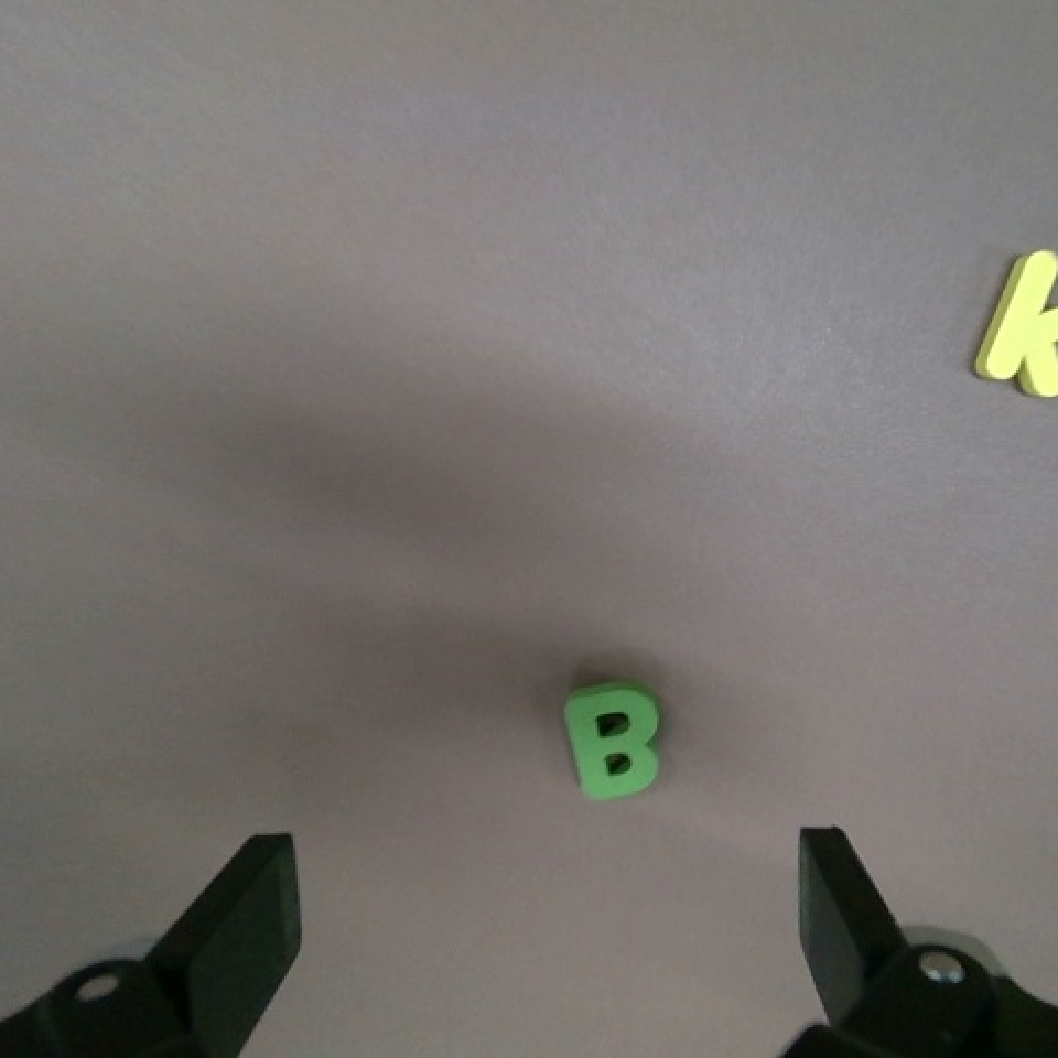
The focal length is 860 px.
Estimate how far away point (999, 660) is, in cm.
24.0
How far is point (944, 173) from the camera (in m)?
0.218
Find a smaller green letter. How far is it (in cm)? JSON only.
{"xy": [613, 717], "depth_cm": 24.1}
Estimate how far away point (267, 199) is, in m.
0.218
